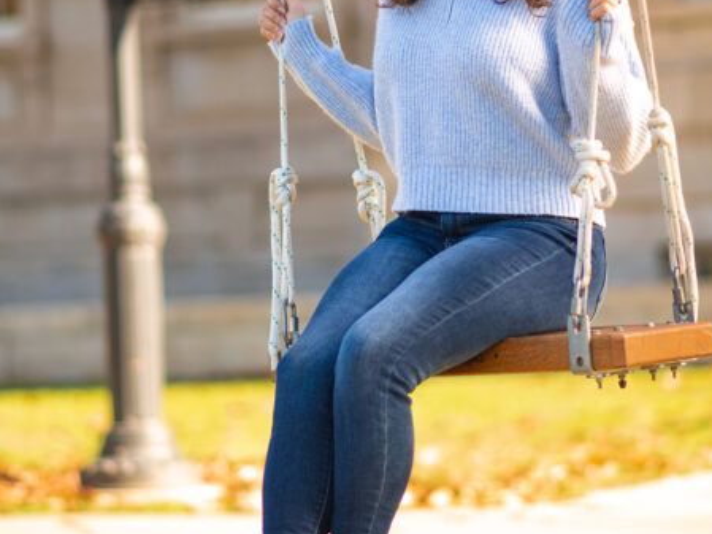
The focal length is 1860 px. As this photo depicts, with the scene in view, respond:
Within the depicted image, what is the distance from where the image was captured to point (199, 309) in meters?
13.2

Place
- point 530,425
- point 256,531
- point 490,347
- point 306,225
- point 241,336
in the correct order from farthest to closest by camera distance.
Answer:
point 306,225 → point 241,336 → point 530,425 → point 256,531 → point 490,347

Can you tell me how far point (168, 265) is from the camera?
1665 centimetres

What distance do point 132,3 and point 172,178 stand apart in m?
7.44

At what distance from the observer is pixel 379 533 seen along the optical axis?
401 cm

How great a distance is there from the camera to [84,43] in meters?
17.1

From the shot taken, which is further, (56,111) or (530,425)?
(56,111)

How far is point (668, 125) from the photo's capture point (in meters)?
4.35

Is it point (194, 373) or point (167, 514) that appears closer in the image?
point (167, 514)

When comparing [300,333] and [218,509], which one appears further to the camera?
[218,509]

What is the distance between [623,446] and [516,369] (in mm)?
6118

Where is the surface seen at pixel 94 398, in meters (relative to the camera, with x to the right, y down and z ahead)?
(-1.73, 0.87, 12.38)

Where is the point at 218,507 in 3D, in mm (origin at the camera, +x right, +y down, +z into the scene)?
(-649, 1132, 8800)

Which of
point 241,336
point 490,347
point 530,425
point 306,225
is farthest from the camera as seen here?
point 306,225

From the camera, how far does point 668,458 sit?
32.1ft

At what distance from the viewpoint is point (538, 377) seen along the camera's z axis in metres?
12.5

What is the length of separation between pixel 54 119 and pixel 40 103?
0.21 meters

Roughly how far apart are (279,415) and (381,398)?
243 mm

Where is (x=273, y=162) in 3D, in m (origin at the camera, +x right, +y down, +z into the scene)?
(-0.71, -0.91, 16.09)

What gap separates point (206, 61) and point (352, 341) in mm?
12959

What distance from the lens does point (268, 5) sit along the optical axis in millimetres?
4785

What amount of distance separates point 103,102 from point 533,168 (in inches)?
510

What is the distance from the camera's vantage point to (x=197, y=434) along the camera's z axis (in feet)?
36.0
